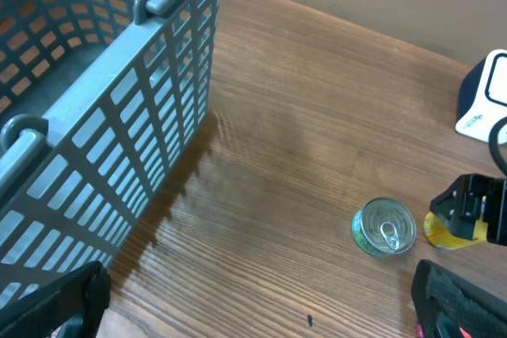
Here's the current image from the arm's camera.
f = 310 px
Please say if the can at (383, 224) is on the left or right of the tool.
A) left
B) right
B
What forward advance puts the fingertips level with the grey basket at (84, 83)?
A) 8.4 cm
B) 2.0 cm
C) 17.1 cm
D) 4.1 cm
A
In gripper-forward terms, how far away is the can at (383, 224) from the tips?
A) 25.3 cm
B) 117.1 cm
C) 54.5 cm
A
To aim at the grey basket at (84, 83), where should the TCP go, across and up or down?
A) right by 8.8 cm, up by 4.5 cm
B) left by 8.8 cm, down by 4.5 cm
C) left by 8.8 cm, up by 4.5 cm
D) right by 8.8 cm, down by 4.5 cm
C
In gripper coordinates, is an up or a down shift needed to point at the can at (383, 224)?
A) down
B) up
A
